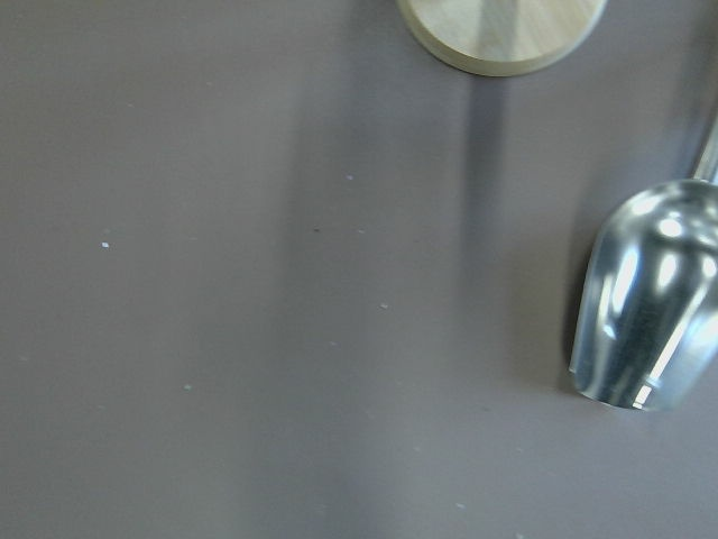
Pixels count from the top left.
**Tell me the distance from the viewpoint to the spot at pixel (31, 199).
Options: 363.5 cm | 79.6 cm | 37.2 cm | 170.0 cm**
37.2 cm

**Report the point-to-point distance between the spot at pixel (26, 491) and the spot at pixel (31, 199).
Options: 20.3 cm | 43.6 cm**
20.3 cm

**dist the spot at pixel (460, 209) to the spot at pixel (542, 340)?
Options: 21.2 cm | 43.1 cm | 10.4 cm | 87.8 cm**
10.4 cm

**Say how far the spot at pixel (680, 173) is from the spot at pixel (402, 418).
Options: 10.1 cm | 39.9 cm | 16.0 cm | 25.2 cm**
25.2 cm

